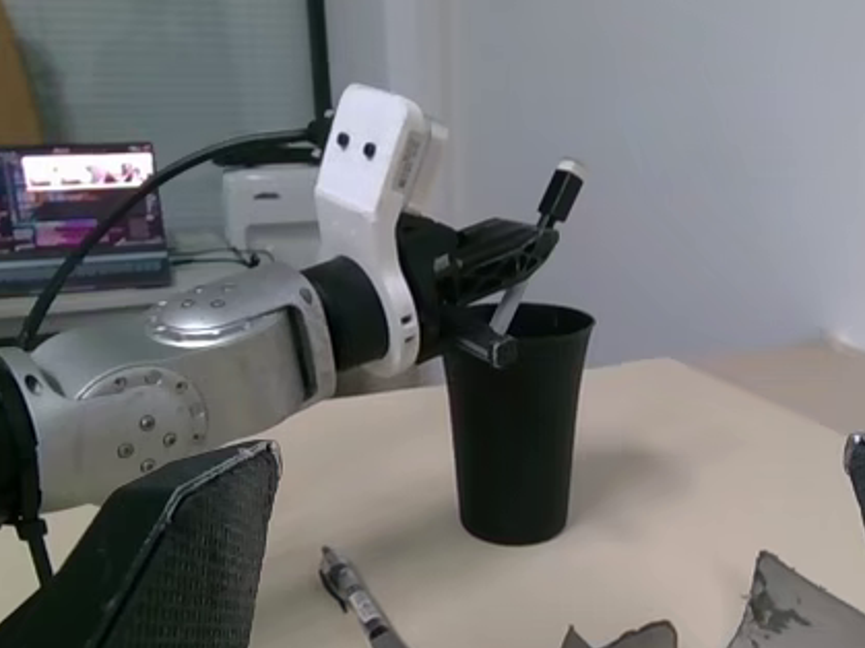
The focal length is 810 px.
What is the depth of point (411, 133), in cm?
30.2
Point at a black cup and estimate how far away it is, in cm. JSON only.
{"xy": [515, 413], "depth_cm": 40.5}
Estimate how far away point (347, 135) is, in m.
0.314
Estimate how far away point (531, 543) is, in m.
0.443
